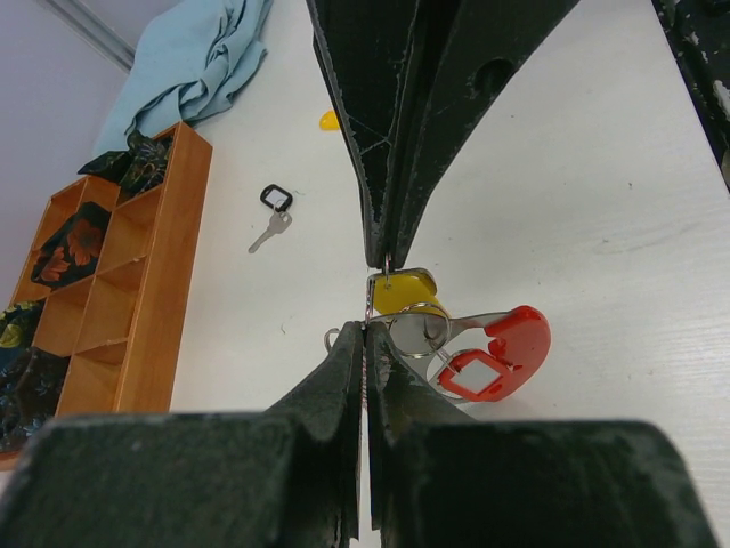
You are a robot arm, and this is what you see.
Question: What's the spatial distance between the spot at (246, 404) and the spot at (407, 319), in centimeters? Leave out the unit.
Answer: 24.1

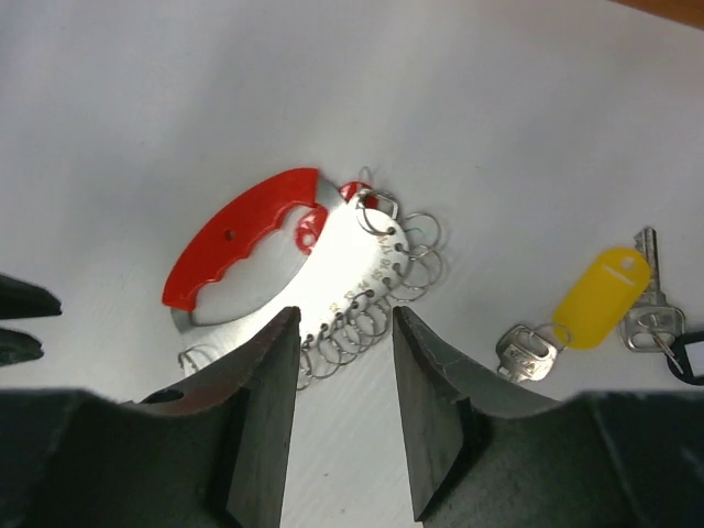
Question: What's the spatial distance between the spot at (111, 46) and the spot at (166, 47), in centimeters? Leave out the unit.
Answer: 4.0

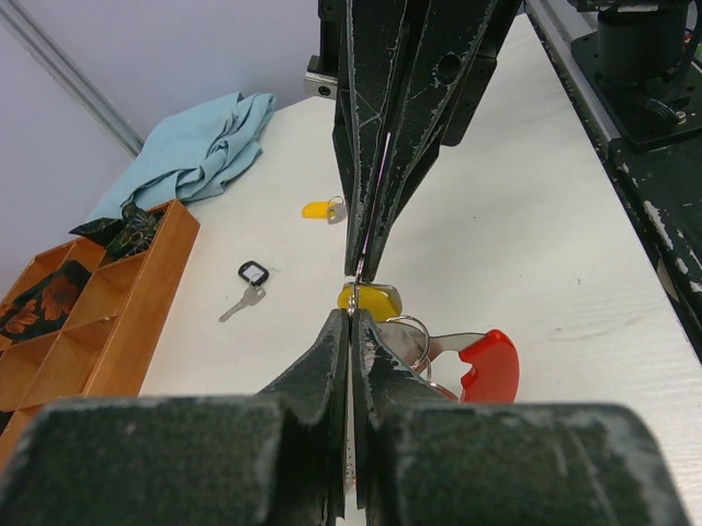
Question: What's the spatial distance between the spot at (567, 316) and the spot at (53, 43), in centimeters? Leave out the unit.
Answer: 85.8

